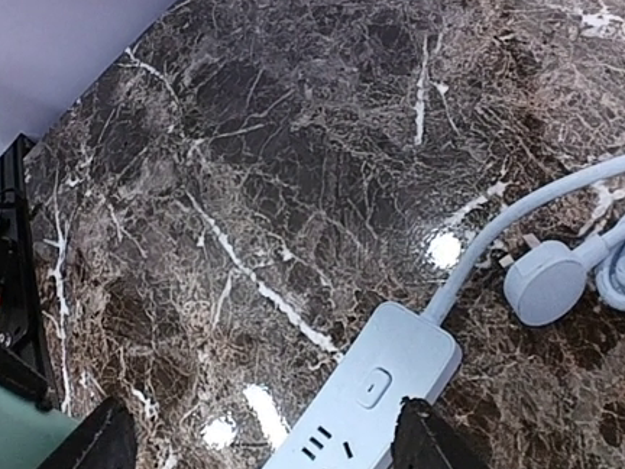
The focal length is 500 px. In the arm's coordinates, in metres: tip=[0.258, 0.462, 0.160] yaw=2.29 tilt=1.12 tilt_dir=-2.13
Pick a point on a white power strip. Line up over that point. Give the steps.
White power strip: pixel (333, 455)
Going straight down, the gripper lands at: (432, 440)
Error right in the image ≈ -0.039 m
Error up in the image ≈ -0.003 m
Image right, in the arm's axes = (cos(yaw), sin(yaw)) = (cos(2.29), sin(2.29)) = (-0.659, 0.752)
Image up, in the arm's axes = (-sin(yaw), cos(yaw)) = (-0.752, -0.659)
Move = error right * image right + error up * image up = -0.039 * (-0.659, 0.752) + (-0.003) * (-0.752, -0.659) = (0.028, -0.027) m
Target = tip + move = (0.258, 0.462) + (0.028, -0.027) = (0.286, 0.435) m
Length of the move = sqrt(0.028^2 + (-0.027)^2) = 0.039 m
Lined up before moving (within 0.02 m)? 0.039 >= 0.02, so no
